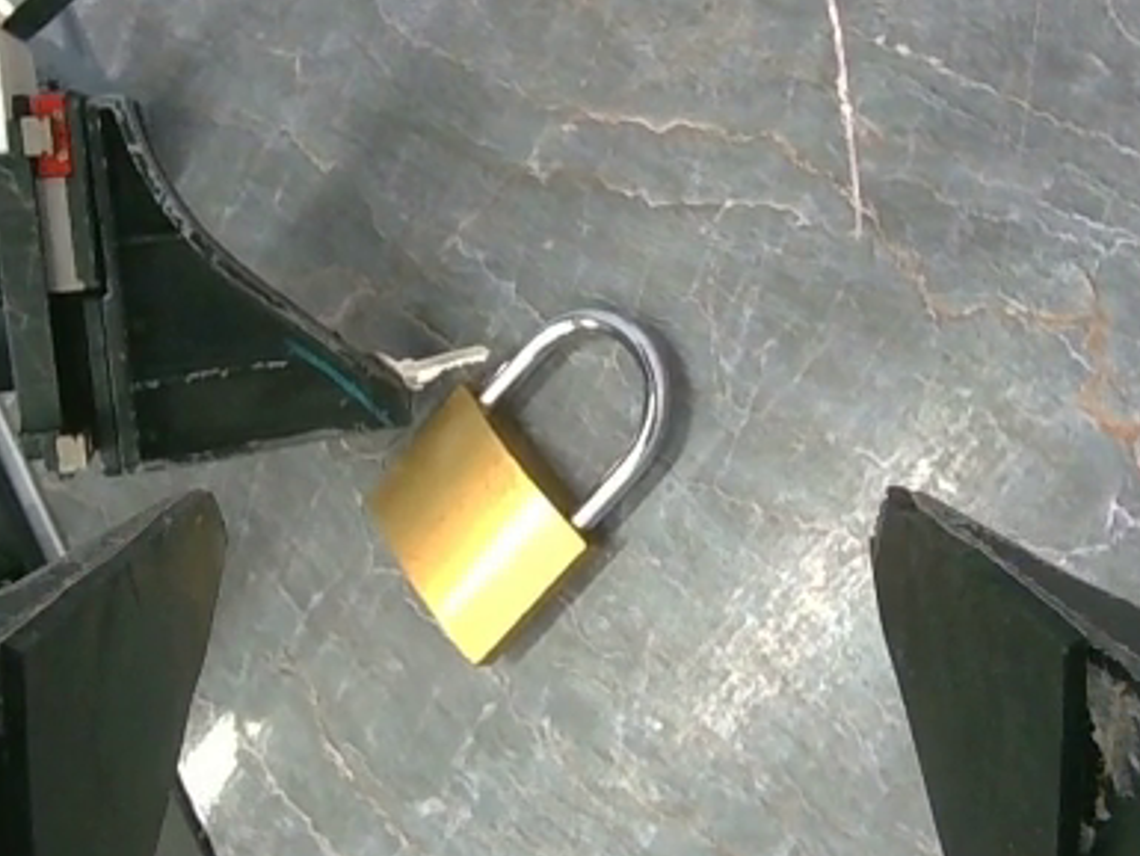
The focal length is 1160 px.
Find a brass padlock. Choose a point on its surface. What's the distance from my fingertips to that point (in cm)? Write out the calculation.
Where the fingertips would meet: pixel (548, 526), depth ≈ 14.9 cm
Brass padlock: pixel (481, 537), depth ≈ 32.7 cm
Ahead = object depth - fingertip depth = 32.7 - 14.9 = 17.8 cm
Right of the fingertips ≈ -2.1 cm
Down from the fingertips ≈ 2.8 cm
Straight-line distance = √(ahead² + right² + down²) = √(17.8² + (-2.1)² + 2.8²) = 18.1 cm
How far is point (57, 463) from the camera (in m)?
0.289
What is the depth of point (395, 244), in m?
0.387
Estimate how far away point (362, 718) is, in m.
0.362
